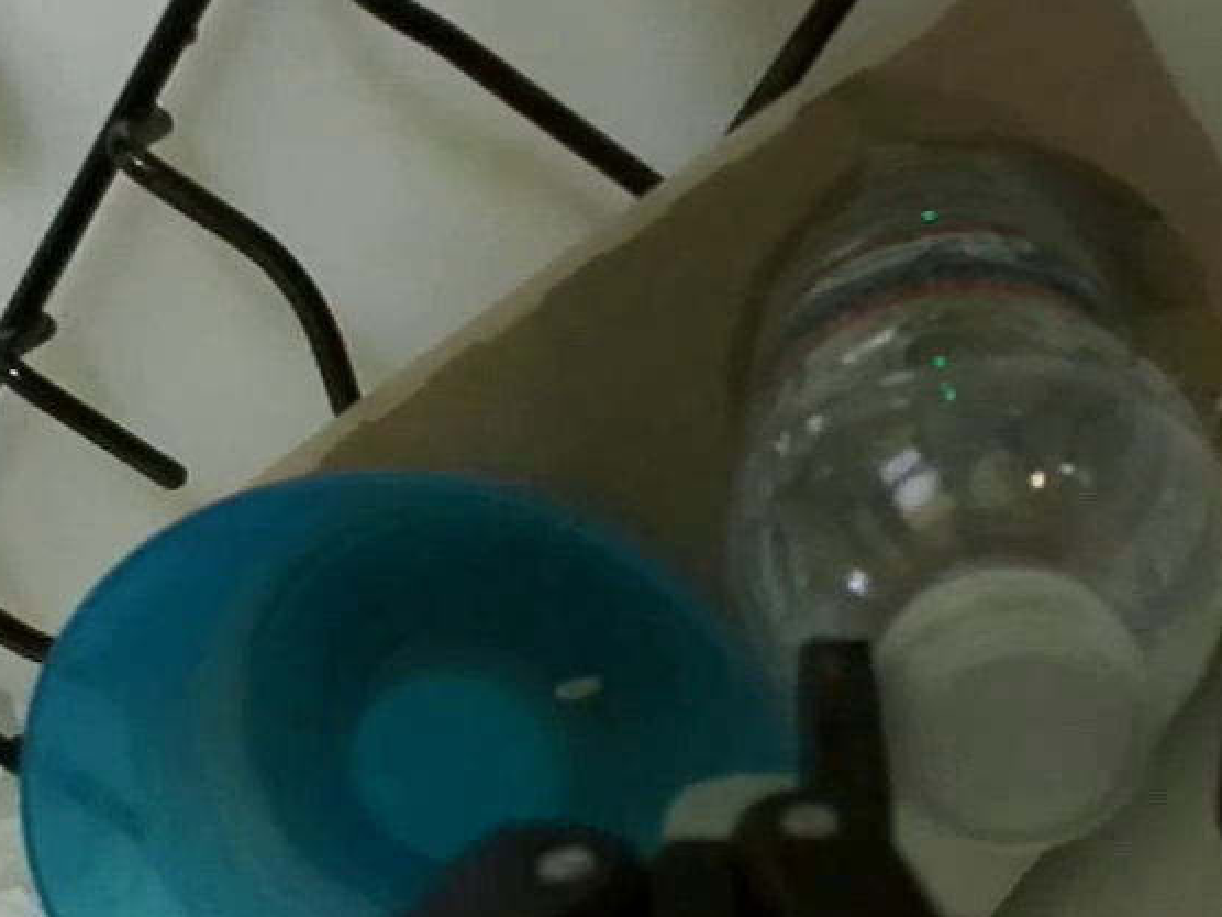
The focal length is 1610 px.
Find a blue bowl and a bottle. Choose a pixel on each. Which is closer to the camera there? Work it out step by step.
Blue bowl: pixel (387, 667), depth ≈ 27.4 cm
Bottle: pixel (983, 506), depth ≈ 18.8 cm
Comparison: 18.8 < 27.4
Answer: bottle
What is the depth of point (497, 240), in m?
0.377
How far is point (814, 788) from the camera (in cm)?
13.2
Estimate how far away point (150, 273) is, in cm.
38.3
